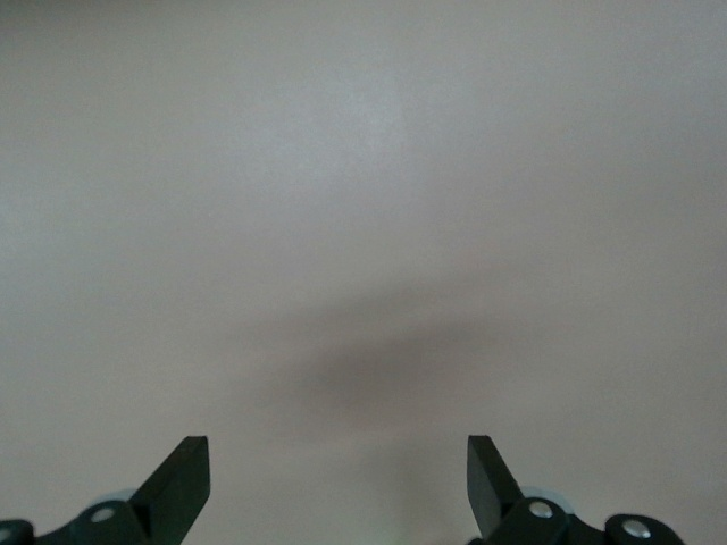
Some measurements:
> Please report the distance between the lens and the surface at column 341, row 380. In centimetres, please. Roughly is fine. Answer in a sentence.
Measured from the camera, the surface at column 341, row 380 is 61 centimetres away.
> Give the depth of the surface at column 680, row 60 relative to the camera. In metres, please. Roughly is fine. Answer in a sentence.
Measured from the camera, the surface at column 680, row 60 is 0.53 metres away.
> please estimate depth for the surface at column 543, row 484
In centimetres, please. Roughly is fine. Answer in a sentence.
The camera is separated from the surface at column 543, row 484 by 63 centimetres.
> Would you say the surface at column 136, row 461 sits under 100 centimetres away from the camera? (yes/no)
yes
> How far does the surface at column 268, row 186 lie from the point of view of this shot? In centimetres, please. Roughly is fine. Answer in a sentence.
The estimated depth of the surface at column 268, row 186 from the camera is 56 centimetres.
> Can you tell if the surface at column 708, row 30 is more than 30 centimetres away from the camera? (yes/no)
yes
